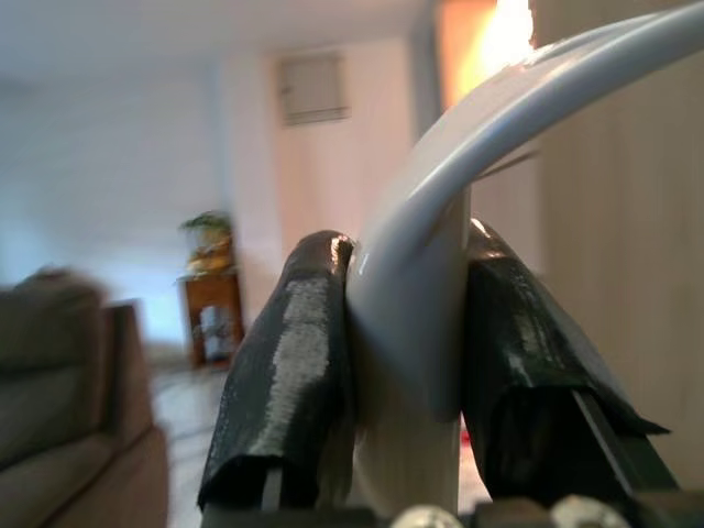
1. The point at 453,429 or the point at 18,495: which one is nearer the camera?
the point at 453,429
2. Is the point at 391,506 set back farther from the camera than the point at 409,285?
yep
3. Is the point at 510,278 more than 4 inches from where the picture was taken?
nope
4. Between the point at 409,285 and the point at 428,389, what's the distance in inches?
0.8 inches
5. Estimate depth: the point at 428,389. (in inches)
2.9 inches
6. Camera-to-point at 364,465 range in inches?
3.3 inches
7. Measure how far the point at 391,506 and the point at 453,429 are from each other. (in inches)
0.9 inches
